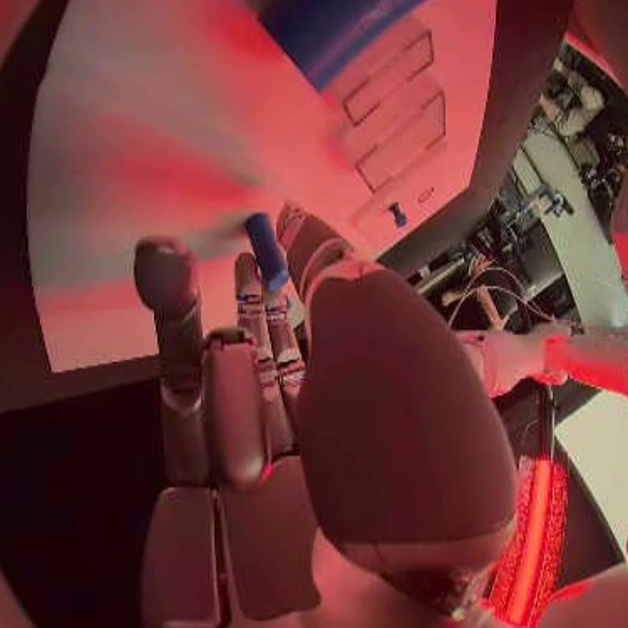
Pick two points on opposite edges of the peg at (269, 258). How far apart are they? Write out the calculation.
Real size ≈ 4.1 cm
Edge pixels: (255, 215), (280, 288)
Size in pixels = √((280 − 255)² + (288 − 215)²) = 77 px
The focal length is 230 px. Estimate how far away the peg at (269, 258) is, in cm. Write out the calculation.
Depth = focal length × real size ÷ size in pixels = 230 × 4.1 ÷ 77 = 12.2 cm
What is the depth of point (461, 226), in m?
0.511
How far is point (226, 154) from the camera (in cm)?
9.3
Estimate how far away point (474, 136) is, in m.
0.186
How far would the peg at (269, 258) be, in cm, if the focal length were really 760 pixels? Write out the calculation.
Depth = focal length × real size ÷ size in pixels = 760 × 4.1 ÷ 77 = 40.5 cm
